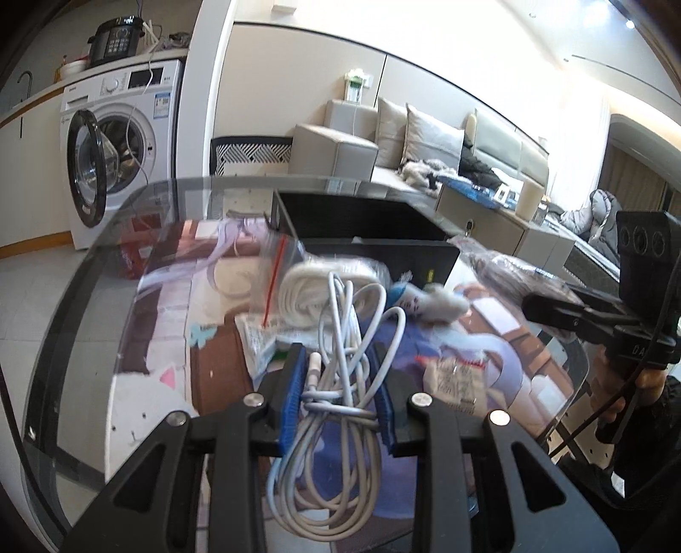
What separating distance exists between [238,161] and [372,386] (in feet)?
5.577

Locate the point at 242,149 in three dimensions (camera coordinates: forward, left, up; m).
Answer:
(1.402, 0.602, 0.834)

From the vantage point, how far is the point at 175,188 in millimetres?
480

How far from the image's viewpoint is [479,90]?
163.0cm

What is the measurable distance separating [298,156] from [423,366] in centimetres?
144.5

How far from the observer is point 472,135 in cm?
174.9

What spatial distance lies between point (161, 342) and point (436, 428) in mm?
200

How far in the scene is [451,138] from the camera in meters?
1.373

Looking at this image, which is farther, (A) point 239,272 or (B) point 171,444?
(A) point 239,272

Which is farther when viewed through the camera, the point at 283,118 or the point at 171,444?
the point at 283,118

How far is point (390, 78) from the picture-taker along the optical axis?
1396 mm

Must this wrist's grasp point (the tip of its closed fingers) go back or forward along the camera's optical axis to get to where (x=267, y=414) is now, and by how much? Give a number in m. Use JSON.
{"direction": "back", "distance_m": 0.057}

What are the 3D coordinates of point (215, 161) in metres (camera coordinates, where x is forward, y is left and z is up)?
(1.326, 0.745, 0.732)

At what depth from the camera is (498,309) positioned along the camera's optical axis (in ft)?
0.989

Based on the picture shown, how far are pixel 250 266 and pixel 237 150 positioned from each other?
1.479 metres

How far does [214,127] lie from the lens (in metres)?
1.266

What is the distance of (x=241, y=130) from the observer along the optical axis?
1348 mm

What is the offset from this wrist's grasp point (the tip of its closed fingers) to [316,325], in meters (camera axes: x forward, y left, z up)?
(0.071, 0.017, 0.002)

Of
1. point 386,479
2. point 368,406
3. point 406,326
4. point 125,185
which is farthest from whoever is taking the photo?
point 125,185

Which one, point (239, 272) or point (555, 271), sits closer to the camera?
point (239, 272)

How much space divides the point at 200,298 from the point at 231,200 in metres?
0.327

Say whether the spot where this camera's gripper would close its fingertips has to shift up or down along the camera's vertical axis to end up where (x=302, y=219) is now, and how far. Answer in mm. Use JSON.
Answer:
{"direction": "up", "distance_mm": 109}

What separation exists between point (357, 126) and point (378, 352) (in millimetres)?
1696

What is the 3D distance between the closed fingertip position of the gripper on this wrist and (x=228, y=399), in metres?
0.087

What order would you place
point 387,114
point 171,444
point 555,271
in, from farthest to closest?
1. point 387,114
2. point 555,271
3. point 171,444

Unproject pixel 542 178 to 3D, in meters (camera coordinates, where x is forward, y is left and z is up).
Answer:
(2.382, -2.597, 1.340)

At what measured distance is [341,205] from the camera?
30.4cm
